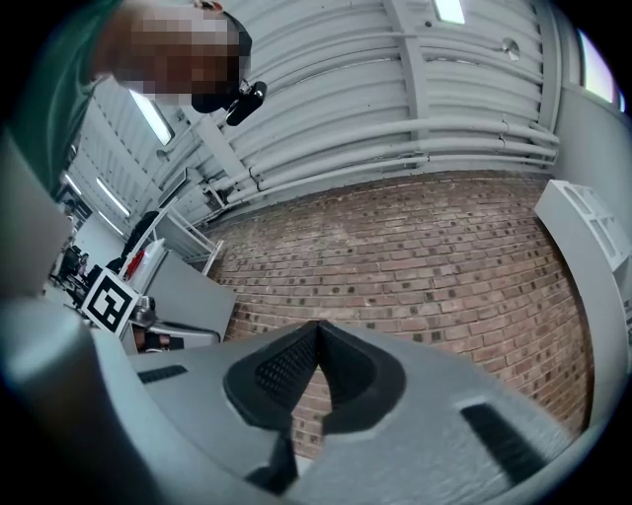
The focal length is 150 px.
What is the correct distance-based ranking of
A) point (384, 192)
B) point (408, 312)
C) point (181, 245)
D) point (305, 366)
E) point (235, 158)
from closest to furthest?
point (305, 366) → point (408, 312) → point (384, 192) → point (181, 245) → point (235, 158)

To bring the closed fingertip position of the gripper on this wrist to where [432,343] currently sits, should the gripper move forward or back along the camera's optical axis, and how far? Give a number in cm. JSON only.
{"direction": "forward", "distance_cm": 34.3}

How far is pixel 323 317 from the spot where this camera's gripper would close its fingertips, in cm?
65.0

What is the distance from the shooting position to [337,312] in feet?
2.231

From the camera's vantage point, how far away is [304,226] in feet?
3.778

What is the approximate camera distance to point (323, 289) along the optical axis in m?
0.778

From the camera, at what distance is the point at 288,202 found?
1483mm

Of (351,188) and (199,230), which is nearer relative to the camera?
(351,188)

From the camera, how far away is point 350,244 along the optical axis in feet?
2.942

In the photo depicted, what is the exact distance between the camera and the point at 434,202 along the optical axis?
0.847 meters

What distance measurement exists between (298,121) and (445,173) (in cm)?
143.3

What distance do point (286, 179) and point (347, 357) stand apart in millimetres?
1410

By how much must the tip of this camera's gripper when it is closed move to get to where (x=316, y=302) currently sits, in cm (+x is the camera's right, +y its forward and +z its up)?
(0.2, 64.0, -23.1)

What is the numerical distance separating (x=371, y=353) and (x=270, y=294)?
907 mm

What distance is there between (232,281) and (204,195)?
132.4cm

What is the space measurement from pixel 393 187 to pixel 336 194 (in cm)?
48.6

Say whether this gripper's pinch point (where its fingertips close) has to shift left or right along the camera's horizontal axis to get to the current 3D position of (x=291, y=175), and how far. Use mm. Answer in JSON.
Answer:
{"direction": "left", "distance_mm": 222}

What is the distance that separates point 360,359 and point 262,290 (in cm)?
96.0

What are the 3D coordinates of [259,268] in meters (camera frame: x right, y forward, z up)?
(-0.429, 1.047, -0.154)

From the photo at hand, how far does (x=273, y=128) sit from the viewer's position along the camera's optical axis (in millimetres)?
1251

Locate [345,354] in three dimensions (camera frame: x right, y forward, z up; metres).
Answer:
(0.016, 0.075, -0.062)

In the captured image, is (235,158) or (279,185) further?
(235,158)

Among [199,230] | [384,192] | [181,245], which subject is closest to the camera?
[384,192]

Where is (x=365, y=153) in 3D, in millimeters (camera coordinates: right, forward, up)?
(372, 1005, 729)

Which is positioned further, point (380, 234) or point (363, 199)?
point (363, 199)

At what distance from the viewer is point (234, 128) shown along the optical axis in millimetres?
1244

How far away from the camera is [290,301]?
0.800m
